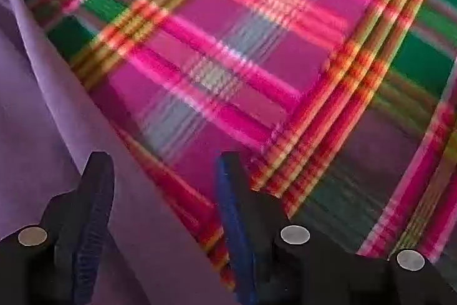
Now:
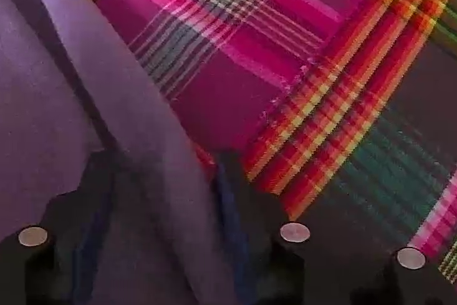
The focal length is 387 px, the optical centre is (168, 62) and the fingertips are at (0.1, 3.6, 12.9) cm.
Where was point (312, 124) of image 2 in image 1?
[280, 174]
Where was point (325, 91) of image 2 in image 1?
[289, 150]
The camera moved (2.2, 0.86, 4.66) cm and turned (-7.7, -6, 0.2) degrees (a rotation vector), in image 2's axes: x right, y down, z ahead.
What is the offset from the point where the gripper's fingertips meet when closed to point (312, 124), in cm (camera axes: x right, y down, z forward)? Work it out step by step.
Same point in image 1: (280, 174)
Lens distortion: noticeable, but triangulation still works here
Corrected for the turn = (280, 174) rotated by (7.7, 6, -0.2) degrees = (322, 122)
Disparity in x = 322 - 312 = 10 px
Pixels from centre = 322 - 168 = 154 px
Depth = (focal length × move right - pixels from centre × move ahead) / disparity = (387 × 2.2 - 154 × 4.66) / 10 = (851.4 - 717.64) / 10 = 133.76 / 10 = 13.4 cm
Right of the camera ≈ 5.3 cm
Down from the camera ≈ 2.2 cm
From the fingertips = (right, down, depth) - fingertips = (5.3, 2.2, 13.4) - (0.1, 3.6, 12.9) = (5.2, -1.4, 0.5) cm
Between the fingers? no
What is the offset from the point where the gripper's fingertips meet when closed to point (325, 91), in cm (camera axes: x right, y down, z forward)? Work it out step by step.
Same point in image 1: (289, 150)
Lens distortion: too large to triangulate
Estimated depth ≈ 13.0 cm
Right of the camera ≈ 5.6 cm
Down from the camera ≈ 1.0 cm
From the fingertips = (right, down, depth) - fingertips = (5.6, 1.0, 13.0) - (0.1, 3.6, 12.9) = (5.5, -2.6, 0.1) cm
Between the fingers? no
